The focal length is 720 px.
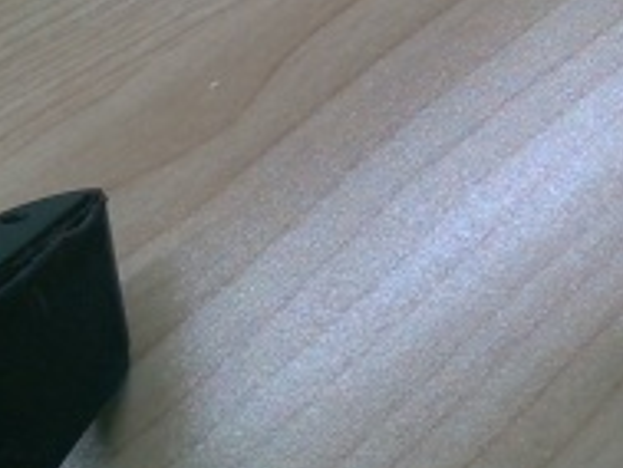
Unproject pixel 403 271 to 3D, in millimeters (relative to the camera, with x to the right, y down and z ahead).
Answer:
(13, 5, 100)

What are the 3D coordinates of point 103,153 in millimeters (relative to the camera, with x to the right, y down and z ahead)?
(-30, -12, 113)

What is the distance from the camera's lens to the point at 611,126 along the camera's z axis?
0.103m

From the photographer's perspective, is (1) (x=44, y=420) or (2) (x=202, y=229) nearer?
(1) (x=44, y=420)

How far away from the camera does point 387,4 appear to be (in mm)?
117

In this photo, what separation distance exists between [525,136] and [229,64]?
0.048 metres

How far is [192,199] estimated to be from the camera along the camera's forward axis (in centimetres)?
10.8

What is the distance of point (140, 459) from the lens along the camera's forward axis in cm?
9.6

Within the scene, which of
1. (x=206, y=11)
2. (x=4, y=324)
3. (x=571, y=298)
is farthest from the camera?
(x=206, y=11)

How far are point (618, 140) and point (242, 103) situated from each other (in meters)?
0.058

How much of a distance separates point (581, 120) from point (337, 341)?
50mm

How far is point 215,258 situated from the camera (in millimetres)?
104

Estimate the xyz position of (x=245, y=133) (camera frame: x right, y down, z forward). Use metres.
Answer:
(-0.009, -0.015, 0.111)

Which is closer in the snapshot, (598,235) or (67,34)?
(598,235)

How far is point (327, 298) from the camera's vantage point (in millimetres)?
100

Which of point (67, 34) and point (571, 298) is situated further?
point (67, 34)

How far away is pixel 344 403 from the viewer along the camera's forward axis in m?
0.094

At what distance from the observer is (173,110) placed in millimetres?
115

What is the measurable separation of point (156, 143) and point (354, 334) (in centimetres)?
4.2

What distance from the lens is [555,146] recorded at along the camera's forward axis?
10.3cm

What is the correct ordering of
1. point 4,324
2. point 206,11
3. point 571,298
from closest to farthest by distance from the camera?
point 4,324, point 571,298, point 206,11
